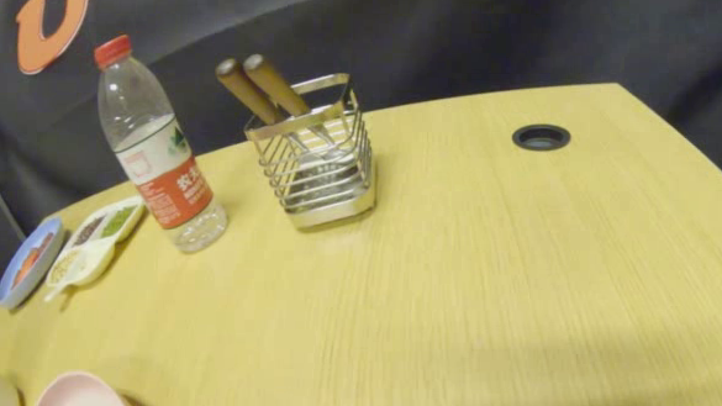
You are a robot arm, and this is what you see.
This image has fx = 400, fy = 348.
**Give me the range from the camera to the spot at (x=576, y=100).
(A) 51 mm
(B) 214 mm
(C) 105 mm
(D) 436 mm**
(D)

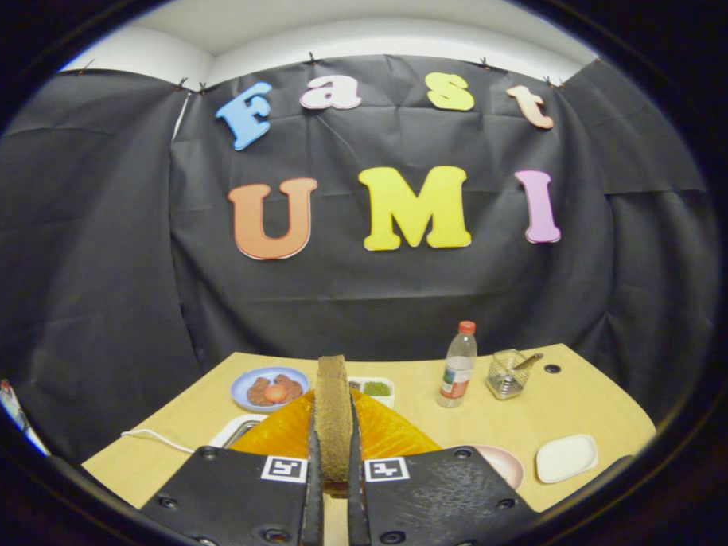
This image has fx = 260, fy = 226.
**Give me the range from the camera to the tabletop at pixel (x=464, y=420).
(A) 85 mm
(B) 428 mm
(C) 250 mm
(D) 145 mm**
(B)

